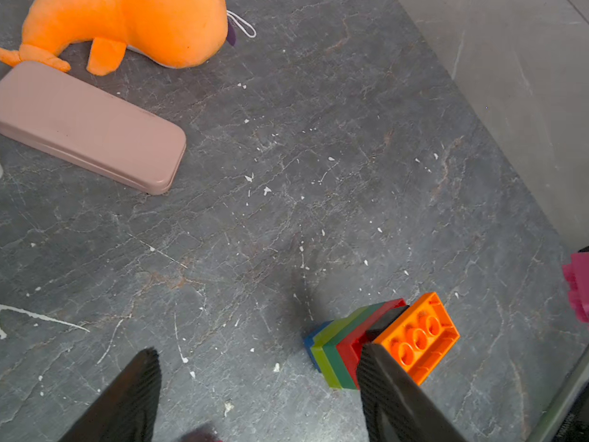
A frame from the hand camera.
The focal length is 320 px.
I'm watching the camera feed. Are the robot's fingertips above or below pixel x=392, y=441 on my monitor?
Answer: above
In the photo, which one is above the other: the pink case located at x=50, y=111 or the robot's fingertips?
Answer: the pink case located at x=50, y=111
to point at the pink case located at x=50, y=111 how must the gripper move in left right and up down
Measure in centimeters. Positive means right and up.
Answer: -18.2, 1.8
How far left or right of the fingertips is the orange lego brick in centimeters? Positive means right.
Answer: 10.4
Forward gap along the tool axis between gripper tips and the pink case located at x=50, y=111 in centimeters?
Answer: 21.3
